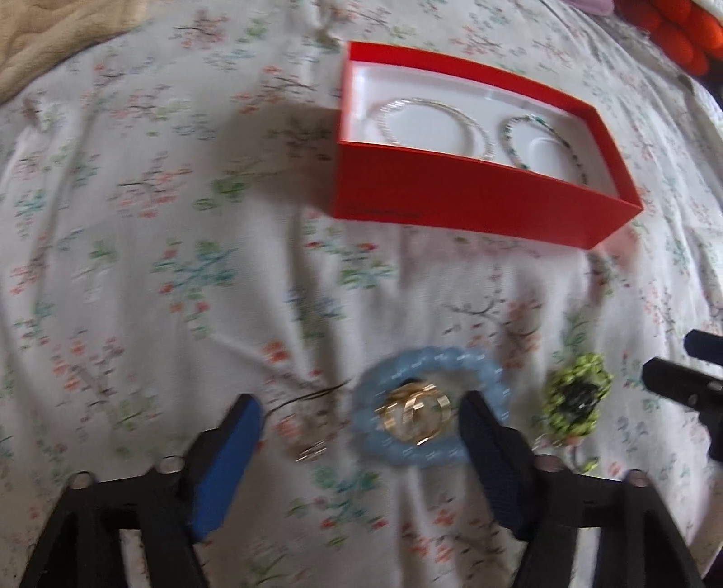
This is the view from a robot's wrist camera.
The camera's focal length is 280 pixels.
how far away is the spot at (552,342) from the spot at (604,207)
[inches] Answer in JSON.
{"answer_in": 3.3}
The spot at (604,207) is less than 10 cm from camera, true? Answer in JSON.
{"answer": false}
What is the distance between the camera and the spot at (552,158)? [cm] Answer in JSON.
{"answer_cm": 17.0}
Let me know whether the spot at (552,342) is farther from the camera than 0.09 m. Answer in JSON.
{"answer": true}
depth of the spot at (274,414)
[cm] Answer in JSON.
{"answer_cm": 13.9}
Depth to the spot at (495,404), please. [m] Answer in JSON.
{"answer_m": 0.153}
